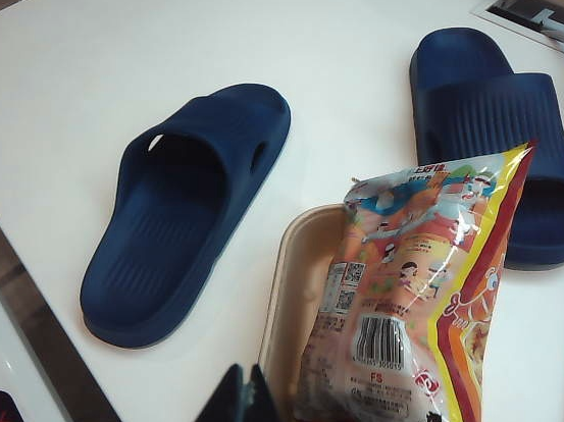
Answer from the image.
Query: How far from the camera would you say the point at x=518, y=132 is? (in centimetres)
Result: 35.9 cm from the camera.
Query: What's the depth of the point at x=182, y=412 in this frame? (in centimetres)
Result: Depth: 32.7 cm.
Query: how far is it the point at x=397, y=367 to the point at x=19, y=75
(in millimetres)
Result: I get 568 mm.
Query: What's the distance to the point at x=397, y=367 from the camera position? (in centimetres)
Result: Looks like 22.0 cm.
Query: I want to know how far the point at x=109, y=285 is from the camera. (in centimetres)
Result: The camera is 36.1 cm from the point at x=109, y=285.
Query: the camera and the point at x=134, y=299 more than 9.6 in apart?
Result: Yes
